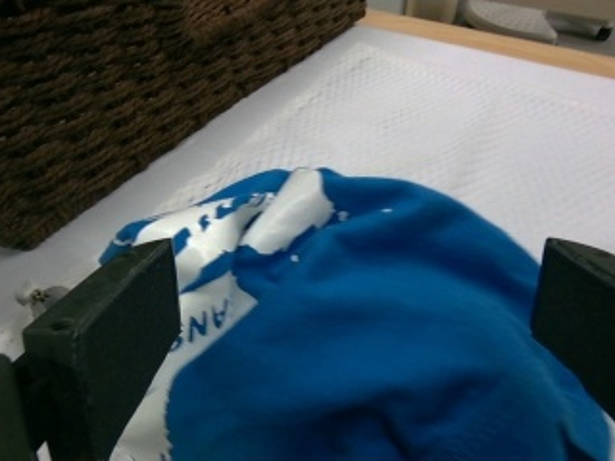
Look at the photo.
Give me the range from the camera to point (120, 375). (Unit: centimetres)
6.9 cm.
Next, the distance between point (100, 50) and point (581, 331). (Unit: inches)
9.2 in.
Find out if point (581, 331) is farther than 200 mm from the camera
No.
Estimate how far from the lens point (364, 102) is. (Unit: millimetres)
308 mm.
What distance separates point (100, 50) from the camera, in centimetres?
21.3 cm.
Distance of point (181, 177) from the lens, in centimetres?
25.7 cm.
